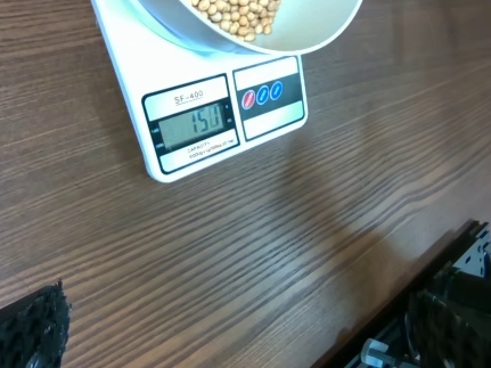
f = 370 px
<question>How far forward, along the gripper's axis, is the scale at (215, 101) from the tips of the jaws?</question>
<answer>7.6 inches</answer>
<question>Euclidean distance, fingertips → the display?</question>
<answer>7.3 inches</answer>
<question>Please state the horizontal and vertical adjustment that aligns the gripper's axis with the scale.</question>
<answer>left: 0.9 inches, up: 0.2 inches</answer>
